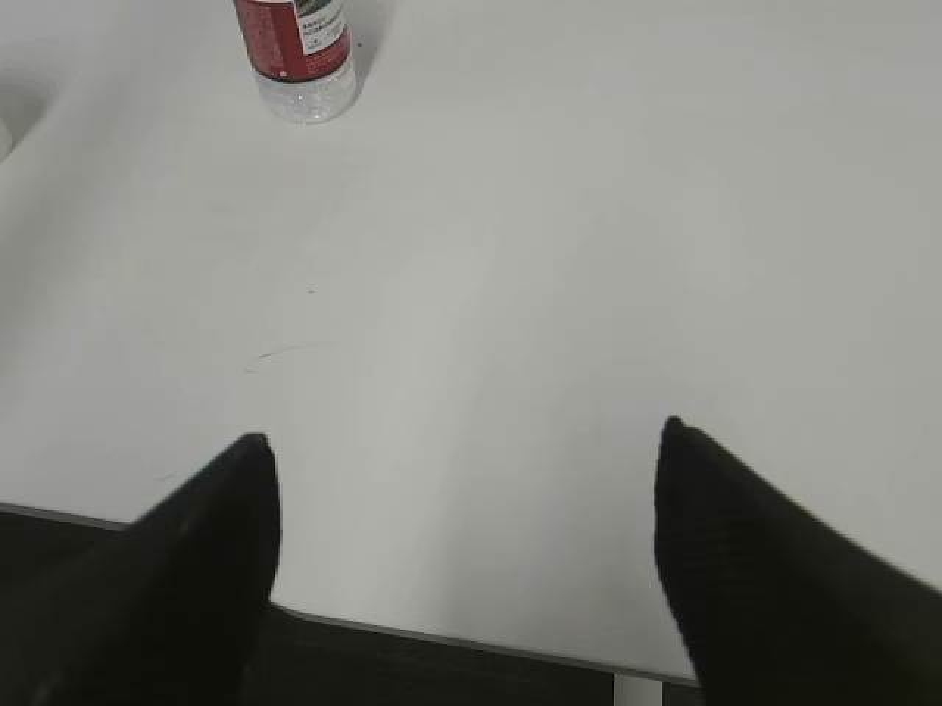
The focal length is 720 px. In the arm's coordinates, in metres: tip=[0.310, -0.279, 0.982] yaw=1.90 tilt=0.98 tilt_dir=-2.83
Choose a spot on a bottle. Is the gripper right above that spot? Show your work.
Bottle: at (296, 37)
Going straight down, the gripper lands at: (454, 650)
Error right in the picture ≈ -0.088 m
Error up in the picture ≈ 0.323 m
Picture right, in the arm's axes = (cos(yaw), sin(yaw)) = (cos(1.90), sin(1.90)) = (-0.323, 0.946)
Picture up, in the arm's axes = (-sin(yaw), cos(yaw)) = (-0.946, -0.323)
Move = error right × picture right + error up × picture up = -0.088 × (-0.323, 0.946) + 0.323 × (-0.946, -0.323) = (-0.277, -0.188) m
Target = tip + move = (0.310, -0.279) + (-0.277, -0.188) = (0.033, -0.467) m
Length of the move = √((-0.277)² + (-0.188)²) = 0.335 m
Lined up (within 0.02 m)? 0.335 ≥ 0.02, so no
